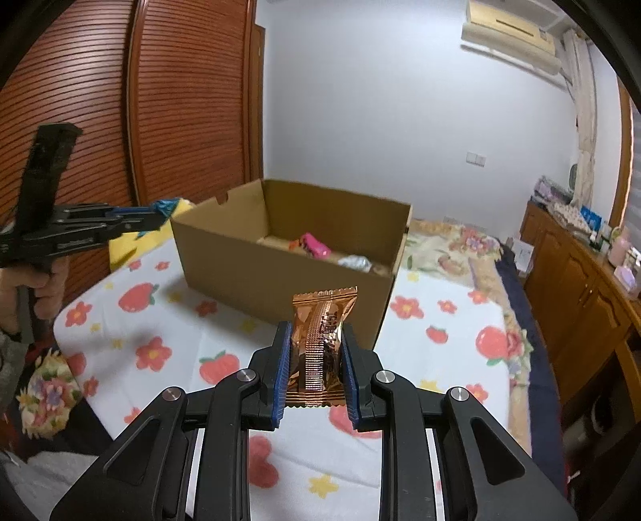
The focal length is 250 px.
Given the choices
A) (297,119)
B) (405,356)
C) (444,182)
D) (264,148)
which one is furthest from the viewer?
(264,148)

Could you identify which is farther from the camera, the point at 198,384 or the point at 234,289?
the point at 234,289

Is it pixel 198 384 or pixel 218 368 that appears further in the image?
pixel 218 368

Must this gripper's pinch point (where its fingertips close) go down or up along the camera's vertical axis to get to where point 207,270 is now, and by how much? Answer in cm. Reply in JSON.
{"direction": "up", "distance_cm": 2.9}

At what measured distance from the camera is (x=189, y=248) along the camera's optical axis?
12.36 inches

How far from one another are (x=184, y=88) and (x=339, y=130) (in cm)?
146.8

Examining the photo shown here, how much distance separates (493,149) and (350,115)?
1.25 m

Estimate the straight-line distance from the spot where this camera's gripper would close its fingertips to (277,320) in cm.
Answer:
19.0

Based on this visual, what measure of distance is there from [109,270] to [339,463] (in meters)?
0.95

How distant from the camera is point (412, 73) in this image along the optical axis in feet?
4.62

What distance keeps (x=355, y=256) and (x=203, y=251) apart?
267mm

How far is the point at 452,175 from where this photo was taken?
5.662 ft

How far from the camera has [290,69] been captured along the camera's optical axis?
173.4 cm

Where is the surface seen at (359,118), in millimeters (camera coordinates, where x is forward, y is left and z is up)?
(1789, -384, 1243)

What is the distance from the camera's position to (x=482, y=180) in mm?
1630

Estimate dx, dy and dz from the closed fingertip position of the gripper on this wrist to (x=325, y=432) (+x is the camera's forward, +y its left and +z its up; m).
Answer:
(0.069, -0.009, -0.124)

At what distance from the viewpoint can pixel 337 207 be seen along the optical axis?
445 mm

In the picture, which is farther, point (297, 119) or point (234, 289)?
point (297, 119)

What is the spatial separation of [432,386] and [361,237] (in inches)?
11.48

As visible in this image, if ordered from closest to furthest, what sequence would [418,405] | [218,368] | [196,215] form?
[418,405], [218,368], [196,215]

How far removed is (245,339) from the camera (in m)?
0.29

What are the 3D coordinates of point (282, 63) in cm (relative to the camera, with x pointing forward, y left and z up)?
(171.5, 29.6, 188.9)

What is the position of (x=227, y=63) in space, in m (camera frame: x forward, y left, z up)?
(0.873, 0.438, 1.015)

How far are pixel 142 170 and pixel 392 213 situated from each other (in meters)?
0.88

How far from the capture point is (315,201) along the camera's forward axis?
458 mm

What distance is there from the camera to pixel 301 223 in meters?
0.49

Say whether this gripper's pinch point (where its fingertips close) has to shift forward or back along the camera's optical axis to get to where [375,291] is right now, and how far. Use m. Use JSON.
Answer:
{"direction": "forward", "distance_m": 0.091}
